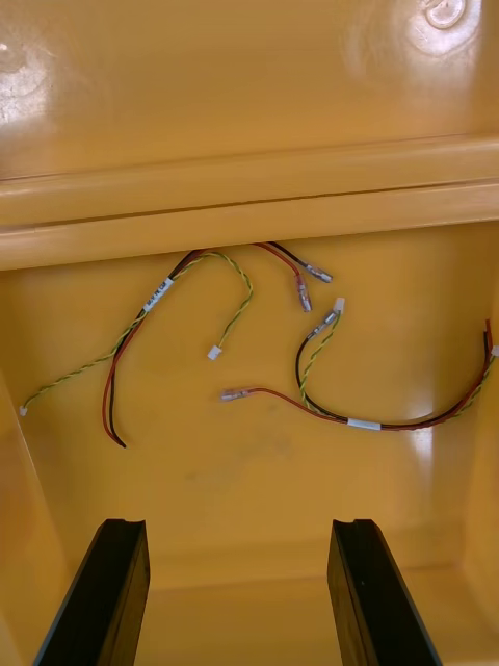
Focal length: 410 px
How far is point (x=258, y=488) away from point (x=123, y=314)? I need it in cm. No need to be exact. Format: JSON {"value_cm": 15}
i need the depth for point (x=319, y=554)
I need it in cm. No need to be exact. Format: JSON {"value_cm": 31}
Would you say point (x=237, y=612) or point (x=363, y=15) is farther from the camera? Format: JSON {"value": "point (x=237, y=612)"}
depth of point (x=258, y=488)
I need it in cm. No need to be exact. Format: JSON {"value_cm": 29}
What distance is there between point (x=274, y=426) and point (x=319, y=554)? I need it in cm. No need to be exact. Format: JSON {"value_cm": 12}
